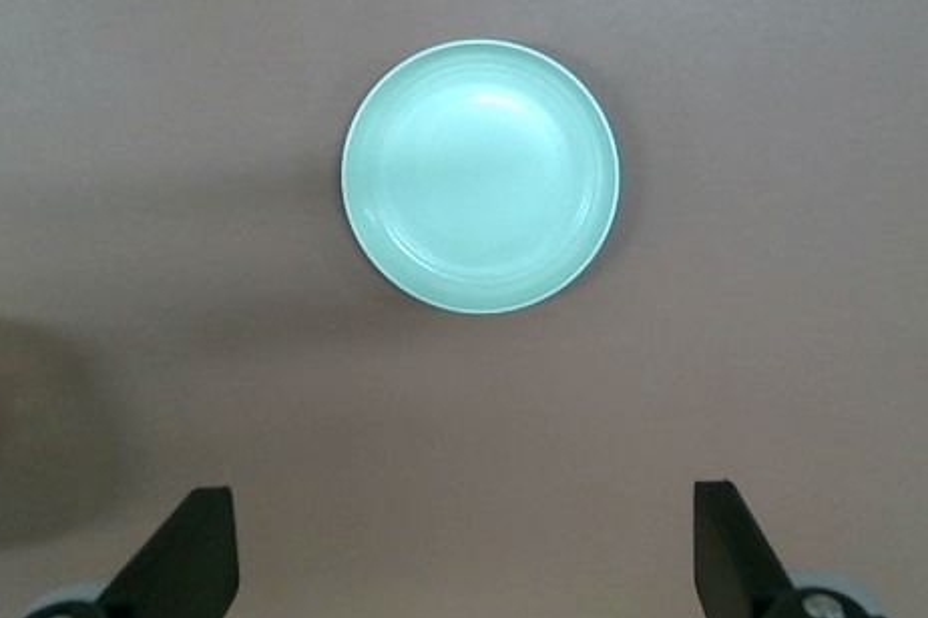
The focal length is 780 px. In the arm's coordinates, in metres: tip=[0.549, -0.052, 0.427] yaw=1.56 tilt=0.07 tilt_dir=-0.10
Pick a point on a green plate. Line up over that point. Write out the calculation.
Green plate: at (479, 157)
Where the gripper would land: (513, 170)
Gap right in the picture ~ -0.025 m
Gap up in the picture ~ 0.010 m
Picture right, in the arm's axes = (cos(yaw), sin(yaw)) = (cos(1.56), sin(1.56)) = (0.011, 1.000)
Picture up, in the arm's axes = (-sin(yaw), cos(yaw)) = (-1.000, 0.011)
Move = gap right * picture right + gap up * picture up = -0.025 * (0.011, 1.000) + 0.010 * (-1.000, 0.011) = (-0.010, -0.025) m
New position = tip + move = (0.549, -0.052) + (-0.010, -0.025) = (0.539, -0.077) m
Length of the move = sqrt((-0.010)**2 + (-0.025)**2) = 0.027 m
Lined up to begin with (within 0.02 m)? 0.027 >= 0.02, so no
